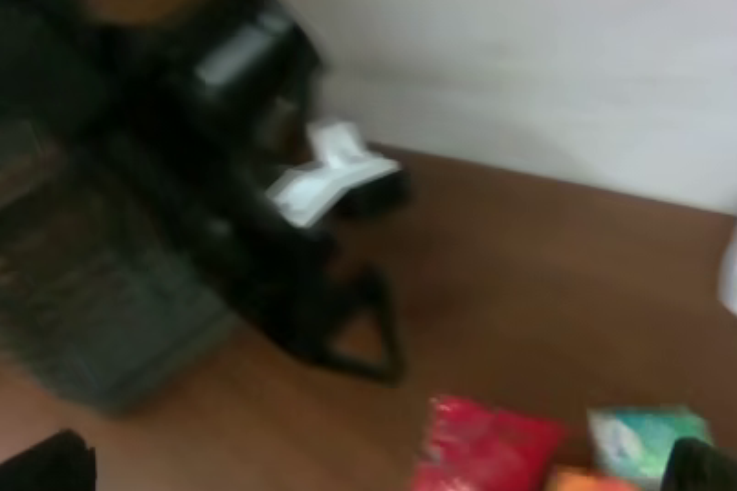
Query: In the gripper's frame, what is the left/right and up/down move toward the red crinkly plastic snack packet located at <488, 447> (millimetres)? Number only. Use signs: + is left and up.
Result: -82, -248
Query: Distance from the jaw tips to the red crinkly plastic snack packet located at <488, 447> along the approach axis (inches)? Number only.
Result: 10.6
